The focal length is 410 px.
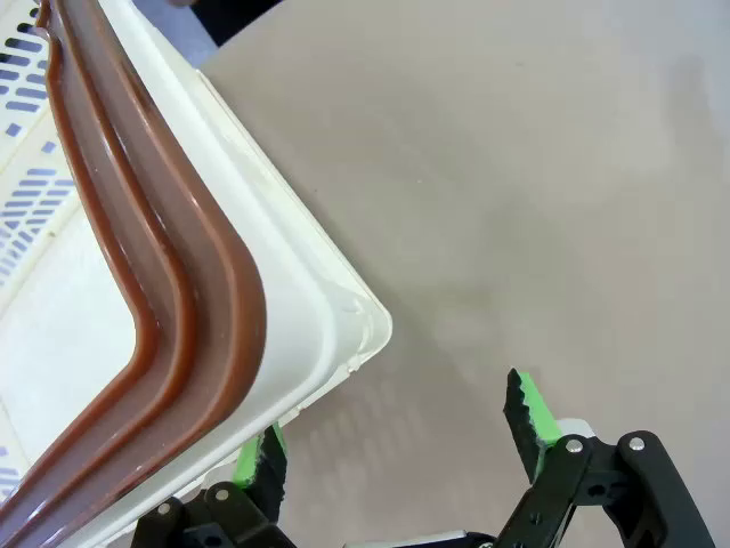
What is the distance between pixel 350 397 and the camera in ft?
0.804

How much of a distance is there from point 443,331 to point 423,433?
63mm

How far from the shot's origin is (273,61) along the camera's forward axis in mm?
281

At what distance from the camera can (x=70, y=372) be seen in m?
0.278

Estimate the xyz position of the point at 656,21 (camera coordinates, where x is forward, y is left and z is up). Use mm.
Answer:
(236, -248, 222)

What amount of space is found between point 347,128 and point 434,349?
0.154m

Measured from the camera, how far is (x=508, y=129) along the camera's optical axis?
9.73 inches

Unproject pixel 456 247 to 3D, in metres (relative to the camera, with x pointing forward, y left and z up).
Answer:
(0.245, -0.055, 0.021)

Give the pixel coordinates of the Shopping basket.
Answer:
[314, 292]

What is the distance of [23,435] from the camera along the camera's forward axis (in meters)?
0.283

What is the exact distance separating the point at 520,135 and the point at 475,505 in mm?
238

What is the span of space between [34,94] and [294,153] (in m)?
0.185

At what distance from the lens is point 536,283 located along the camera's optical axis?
0.770 ft

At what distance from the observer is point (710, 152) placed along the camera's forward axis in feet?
0.725

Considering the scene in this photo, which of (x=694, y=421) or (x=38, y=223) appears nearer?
(x=694, y=421)

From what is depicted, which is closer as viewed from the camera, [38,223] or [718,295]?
[718,295]

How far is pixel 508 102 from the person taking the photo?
24.9 cm
